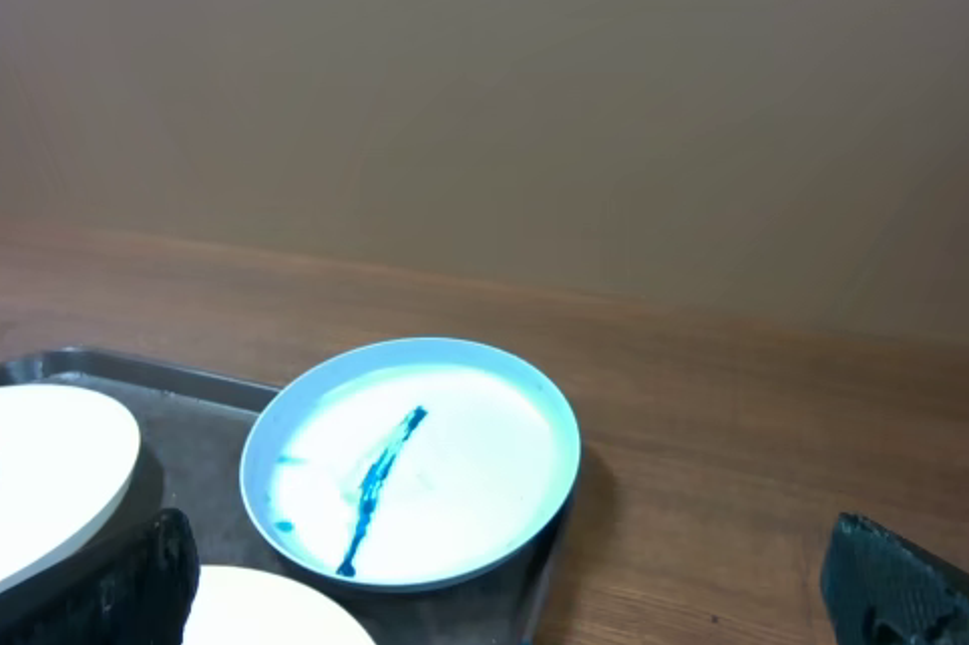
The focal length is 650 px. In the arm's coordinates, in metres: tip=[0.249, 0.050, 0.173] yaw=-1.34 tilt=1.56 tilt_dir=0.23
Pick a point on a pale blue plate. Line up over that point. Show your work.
Pale blue plate: pixel (411, 461)
Spot straight below the gripper: below the picture
Offset right in the picture ≈ -0.049 m
Offset up in the picture ≈ 0.224 m
Picture right, in the arm's axes = (cos(yaw), sin(yaw)) = (cos(-1.34), sin(-1.34)) = (0.229, -0.973)
Picture up, in the arm's axes = (-sin(yaw), cos(yaw)) = (0.973, 0.229)
Move = offset right * picture right + offset up * picture up = -0.049 * (0.229, -0.973) + 0.224 * (0.973, 0.229) = (0.207, 0.099) m
Goal = tip + move = (0.249, 0.050) + (0.207, 0.099) = (0.456, 0.149) m
Length of the move = sqrt(0.207^2 + 0.099^2) = 0.229 m
Lined up to begin with (within 0.02 m)? 0.229 >= 0.02, so no
